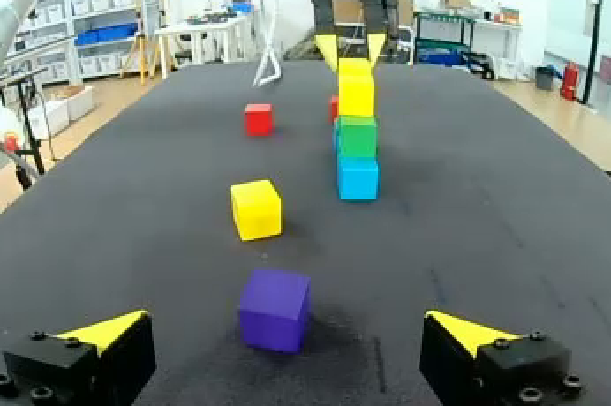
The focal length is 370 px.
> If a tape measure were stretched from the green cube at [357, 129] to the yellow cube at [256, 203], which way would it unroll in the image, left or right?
left
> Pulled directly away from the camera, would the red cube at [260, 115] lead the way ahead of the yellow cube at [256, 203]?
yes
